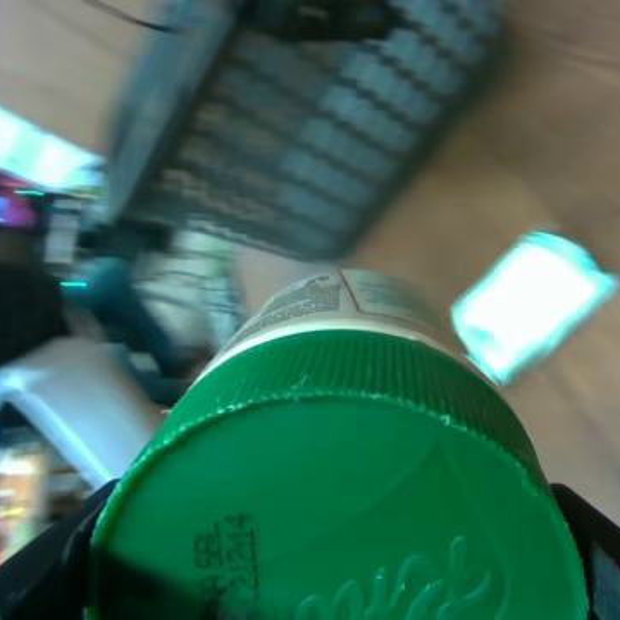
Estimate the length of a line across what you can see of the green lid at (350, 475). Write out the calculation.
Real size: about 5.1 cm
Edge pixels: (126, 475), (541, 475)
Apparent size = 541 - 126 = 415 px
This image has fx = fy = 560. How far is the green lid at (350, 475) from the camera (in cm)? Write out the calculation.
Depth = focal length * real size / apparent size = 560 * 5.1 / 415 = 6.9 cm
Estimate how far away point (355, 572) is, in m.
0.069
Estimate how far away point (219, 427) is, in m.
0.067
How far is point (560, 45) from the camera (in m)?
0.521
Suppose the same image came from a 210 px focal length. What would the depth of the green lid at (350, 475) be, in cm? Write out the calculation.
Depth = focal length * real size / apparent size = 210 * 5.1 / 415 = 2.6 cm
